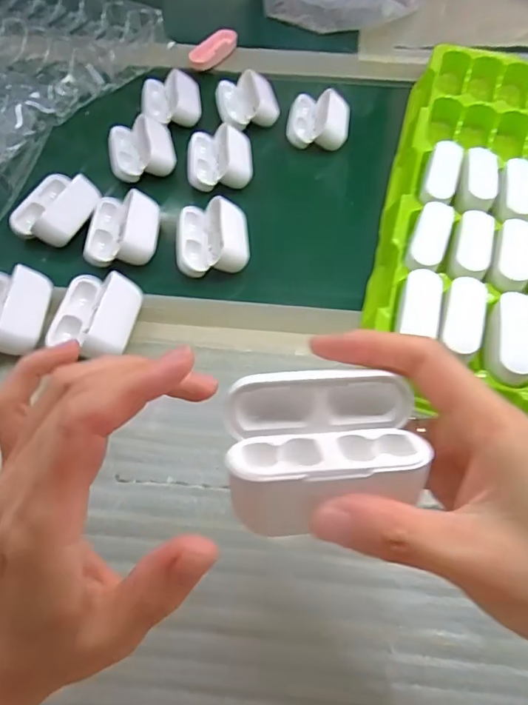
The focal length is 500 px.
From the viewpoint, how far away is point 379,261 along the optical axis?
1.276 feet

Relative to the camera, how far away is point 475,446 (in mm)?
160

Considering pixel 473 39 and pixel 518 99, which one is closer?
pixel 518 99

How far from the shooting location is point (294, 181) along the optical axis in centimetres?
45.2

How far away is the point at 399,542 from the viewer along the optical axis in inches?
5.79

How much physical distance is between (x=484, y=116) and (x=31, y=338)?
0.434 meters

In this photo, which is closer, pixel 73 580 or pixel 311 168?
pixel 73 580

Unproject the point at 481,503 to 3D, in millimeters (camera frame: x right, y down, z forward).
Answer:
(66, 46, 153)

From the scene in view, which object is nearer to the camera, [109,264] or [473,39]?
[109,264]

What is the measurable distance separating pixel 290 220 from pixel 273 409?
0.290 meters

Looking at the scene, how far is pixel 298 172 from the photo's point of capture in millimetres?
458

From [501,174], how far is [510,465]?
322 millimetres

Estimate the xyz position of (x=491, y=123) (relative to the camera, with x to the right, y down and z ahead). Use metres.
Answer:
(0.210, -0.212, 0.463)

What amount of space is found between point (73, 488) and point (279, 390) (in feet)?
0.237

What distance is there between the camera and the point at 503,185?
392 millimetres

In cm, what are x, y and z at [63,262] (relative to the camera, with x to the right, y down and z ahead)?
(-16.7, -7.5, 41.6)

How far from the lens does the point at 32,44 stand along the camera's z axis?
0.478 meters

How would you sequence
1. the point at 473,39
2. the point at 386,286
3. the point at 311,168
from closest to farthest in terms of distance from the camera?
the point at 386,286 < the point at 311,168 < the point at 473,39

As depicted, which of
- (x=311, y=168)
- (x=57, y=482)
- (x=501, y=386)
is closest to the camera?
(x=57, y=482)

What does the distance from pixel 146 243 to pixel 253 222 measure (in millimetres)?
94

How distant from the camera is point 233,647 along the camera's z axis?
257 millimetres

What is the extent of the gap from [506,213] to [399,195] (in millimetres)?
83

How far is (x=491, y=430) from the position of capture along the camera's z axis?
15.9 centimetres
